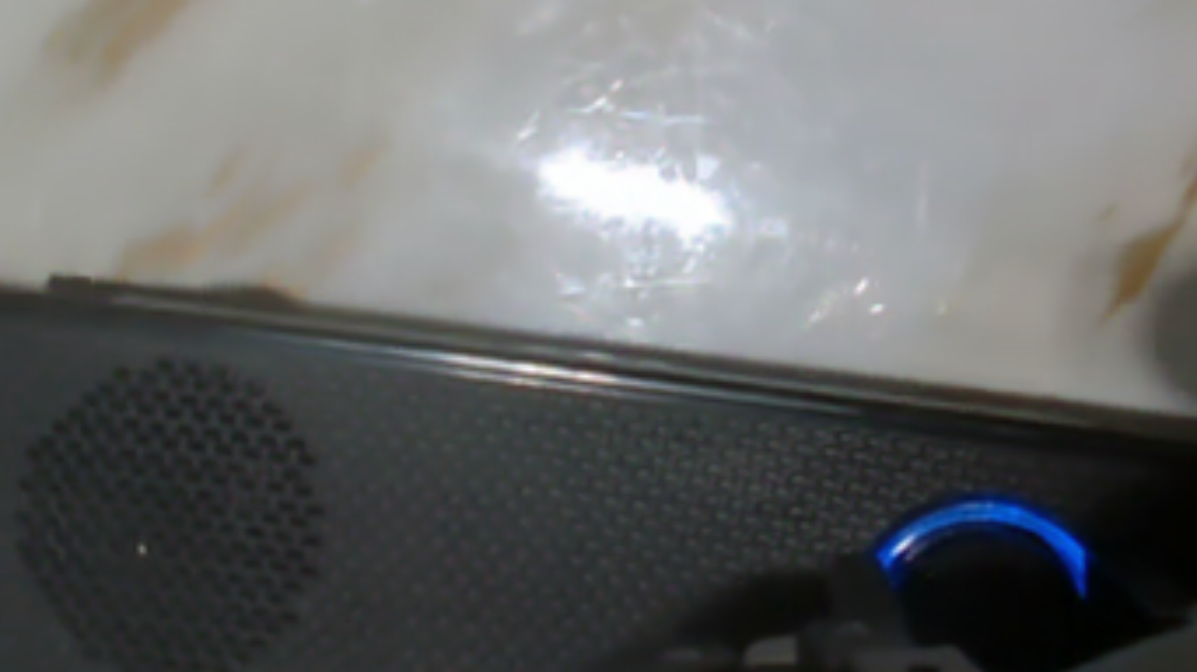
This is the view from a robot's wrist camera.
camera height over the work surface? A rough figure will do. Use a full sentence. The lens's height over the work surface is 27 cm.
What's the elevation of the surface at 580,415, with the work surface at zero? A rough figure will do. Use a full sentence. The surface at 580,415 is 6 cm above the work surface.
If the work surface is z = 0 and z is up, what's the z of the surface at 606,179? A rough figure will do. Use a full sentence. Measured up from the work surface, the surface at 606,179 is at 0 cm.
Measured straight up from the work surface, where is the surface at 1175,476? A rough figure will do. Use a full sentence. Relative to the work surface, the height of the surface at 1175,476 is 7 cm.
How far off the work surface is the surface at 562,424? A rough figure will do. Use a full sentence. The surface at 562,424 is 6 cm above the work surface.
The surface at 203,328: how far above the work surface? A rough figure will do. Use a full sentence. Measured up from the work surface, the surface at 203,328 is at 6 cm.
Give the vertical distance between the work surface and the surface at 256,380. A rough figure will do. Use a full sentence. Relative to the work surface, the height of the surface at 256,380 is 6 cm.
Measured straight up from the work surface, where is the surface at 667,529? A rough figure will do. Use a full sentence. Relative to the work surface, the height of the surface at 667,529 is 6 cm.
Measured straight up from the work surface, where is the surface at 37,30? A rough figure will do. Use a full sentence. The surface at 37,30 is 0 cm above the work surface.
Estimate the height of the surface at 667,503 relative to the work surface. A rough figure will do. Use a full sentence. Relative to the work surface, the height of the surface at 667,503 is 6 cm.
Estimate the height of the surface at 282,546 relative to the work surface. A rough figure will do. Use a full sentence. Relative to the work surface, the height of the surface at 282,546 is 6 cm.
